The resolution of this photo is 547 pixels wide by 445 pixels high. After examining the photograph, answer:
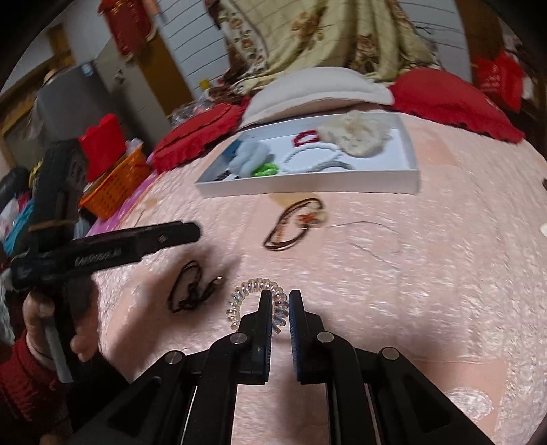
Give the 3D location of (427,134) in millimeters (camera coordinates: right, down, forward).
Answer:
(280, -200, 273)

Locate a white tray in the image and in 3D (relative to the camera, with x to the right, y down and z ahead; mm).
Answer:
[308,187], at (42, -71, 259)

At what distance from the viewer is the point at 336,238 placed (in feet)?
0.672

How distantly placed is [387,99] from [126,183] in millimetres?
833

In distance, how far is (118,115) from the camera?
1.026m

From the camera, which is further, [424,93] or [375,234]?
[424,93]

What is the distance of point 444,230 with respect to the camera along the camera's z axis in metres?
0.162

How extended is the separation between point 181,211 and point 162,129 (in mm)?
1606

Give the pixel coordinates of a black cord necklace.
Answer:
(191, 286)

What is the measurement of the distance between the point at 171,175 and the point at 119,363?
1.656 ft

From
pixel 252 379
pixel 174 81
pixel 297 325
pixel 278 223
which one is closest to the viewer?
pixel 252 379

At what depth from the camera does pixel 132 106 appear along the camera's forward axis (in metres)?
1.248

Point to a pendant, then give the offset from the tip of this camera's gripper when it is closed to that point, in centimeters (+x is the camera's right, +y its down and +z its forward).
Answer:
(316, 217), offset (4.4, -6.5, 10.0)

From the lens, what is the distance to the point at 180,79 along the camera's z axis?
1.033m

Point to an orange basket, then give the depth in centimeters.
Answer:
[116,185], 55.7 centimeters

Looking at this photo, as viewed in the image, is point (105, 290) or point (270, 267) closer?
point (270, 267)

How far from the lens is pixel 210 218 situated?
0.999 ft

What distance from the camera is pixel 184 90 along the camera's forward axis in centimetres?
109.9

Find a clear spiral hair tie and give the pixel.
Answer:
(246,291)

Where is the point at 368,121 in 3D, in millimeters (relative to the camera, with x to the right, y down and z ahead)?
(149, -197, 276)

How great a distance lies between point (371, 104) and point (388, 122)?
0.134 m

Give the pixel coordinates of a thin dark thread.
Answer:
[364,222]

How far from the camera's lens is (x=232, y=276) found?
0.218 m
